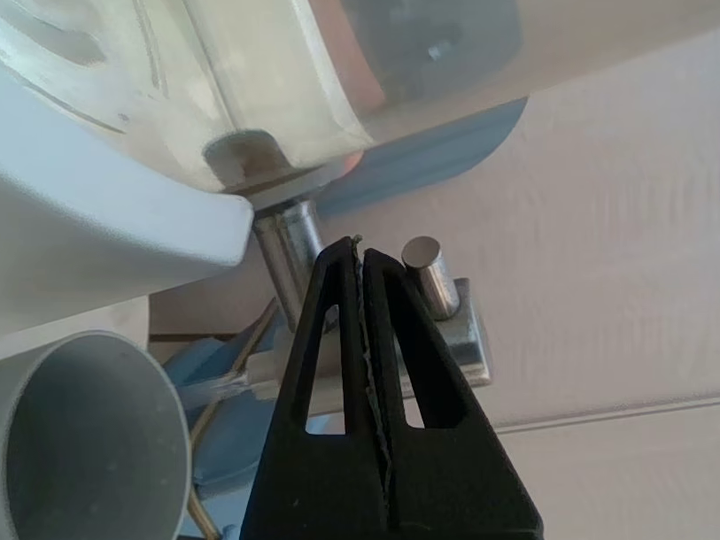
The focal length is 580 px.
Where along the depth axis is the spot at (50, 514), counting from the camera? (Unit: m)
about 0.193 meters
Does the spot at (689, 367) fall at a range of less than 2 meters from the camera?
yep
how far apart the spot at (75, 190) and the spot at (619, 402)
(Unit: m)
about 1.141 meters
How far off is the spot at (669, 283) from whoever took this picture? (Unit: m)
about 0.989 meters
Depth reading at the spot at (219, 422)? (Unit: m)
about 0.760 meters
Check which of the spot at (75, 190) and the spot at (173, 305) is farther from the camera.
the spot at (173, 305)
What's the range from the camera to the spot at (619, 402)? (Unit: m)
about 1.070 meters
